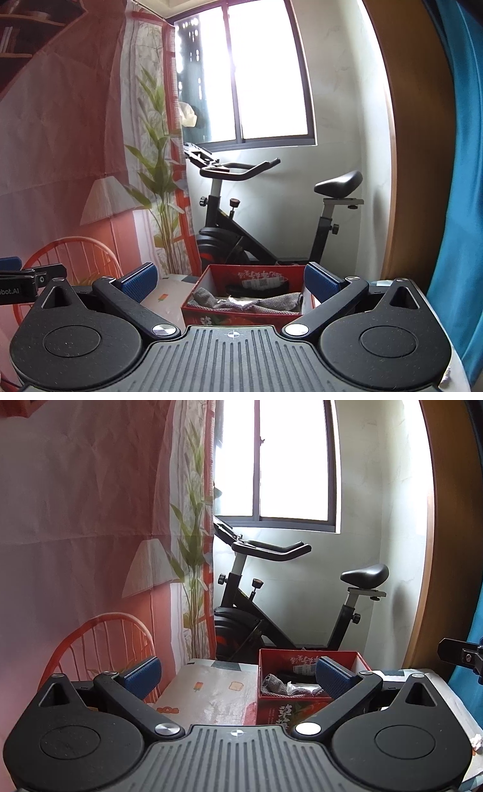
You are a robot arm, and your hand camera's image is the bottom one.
[request] Work out how far the red cardboard box near (306, 658) is from the camera's viewpoint. No need to be exact.
[reply] Roughly 64 cm
[request] Work out how far the surface at (254, 451) is from the camera's viewpoint. No need to be exact.
[reply] Roughly 128 cm
[request] Work out how far the surface at (273, 542) is from the camera's viewpoint. No need to be exact.
[reply] Roughly 131 cm
[request] Work out how far the printed curtain near (82, 530) is from the camera's viewpoint. No need to be exact.
[reply] Roughly 31 cm
[request] Work out how far the black exercise bike near (257, 614) is from the camera's viewpoint. No need to be exact.
[reply] Roughly 113 cm
[request] Work out how far the surface at (163, 402) is from the camera's viewpoint. No need to be exact.
[reply] Roughly 44 cm
[request] how far away is the surface at (291, 662) from the camera in this shot
No need to be exact.
[reply] Roughly 65 cm
[request] How far do you reckon the surface at (390, 521) is from the black exercise bike near (257, 614)? No need to be exact.
[reply] Roughly 84 cm
